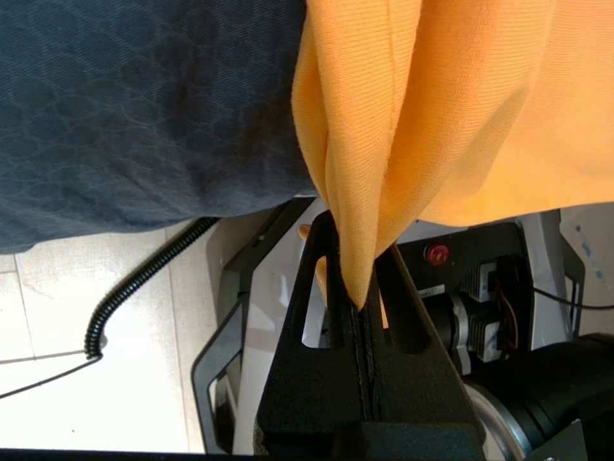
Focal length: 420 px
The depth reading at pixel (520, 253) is 21.7 inches.
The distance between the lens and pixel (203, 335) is 27.4 inches.
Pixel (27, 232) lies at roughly 4.9 inches from the camera.
